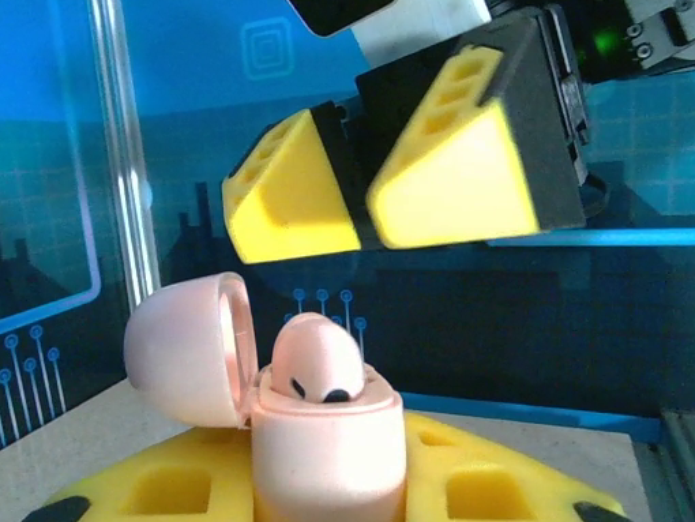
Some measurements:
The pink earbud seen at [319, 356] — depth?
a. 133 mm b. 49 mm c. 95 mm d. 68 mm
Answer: d
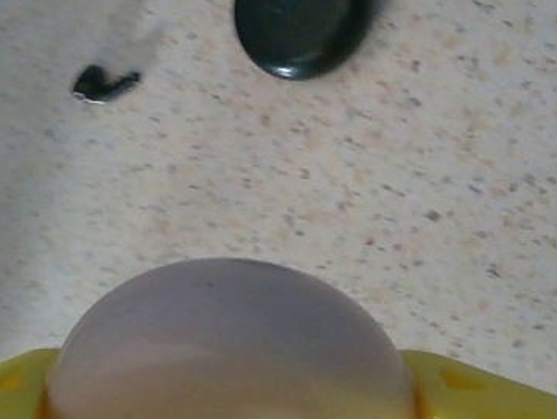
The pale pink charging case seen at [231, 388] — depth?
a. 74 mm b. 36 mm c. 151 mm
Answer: a
